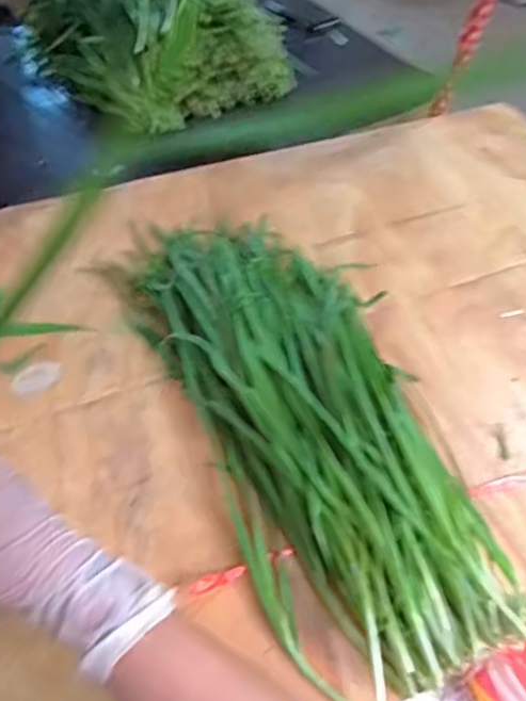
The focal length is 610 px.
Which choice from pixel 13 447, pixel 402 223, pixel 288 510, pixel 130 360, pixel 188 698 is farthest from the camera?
pixel 402 223

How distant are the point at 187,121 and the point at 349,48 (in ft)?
1.375

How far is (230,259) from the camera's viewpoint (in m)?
0.624

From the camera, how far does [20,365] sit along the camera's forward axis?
54.8 centimetres

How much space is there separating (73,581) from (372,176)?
0.627 m

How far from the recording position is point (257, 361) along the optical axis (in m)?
0.510

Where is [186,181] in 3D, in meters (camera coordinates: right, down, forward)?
(-0.094, -0.207, 0.737)

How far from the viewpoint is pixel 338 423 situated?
1.529 ft

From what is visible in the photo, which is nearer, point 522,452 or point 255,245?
point 522,452

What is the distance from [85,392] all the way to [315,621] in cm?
27.3

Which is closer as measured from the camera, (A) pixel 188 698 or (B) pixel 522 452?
(A) pixel 188 698

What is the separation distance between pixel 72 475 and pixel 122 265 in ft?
0.799

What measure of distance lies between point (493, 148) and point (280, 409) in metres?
0.547

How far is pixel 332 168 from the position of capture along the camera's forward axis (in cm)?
77.5

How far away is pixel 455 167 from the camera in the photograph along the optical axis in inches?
30.75

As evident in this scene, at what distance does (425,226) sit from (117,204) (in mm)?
364

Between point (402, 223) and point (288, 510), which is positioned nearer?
point (288, 510)

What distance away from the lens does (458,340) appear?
1.969ft

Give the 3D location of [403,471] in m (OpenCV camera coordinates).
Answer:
(0.101, 0.087, 0.437)

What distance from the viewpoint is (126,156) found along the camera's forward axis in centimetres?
85.2

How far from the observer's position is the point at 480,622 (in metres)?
0.387

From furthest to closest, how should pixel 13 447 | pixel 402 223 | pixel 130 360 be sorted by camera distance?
pixel 402 223
pixel 130 360
pixel 13 447

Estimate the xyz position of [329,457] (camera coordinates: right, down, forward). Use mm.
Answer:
(49, 80, 451)
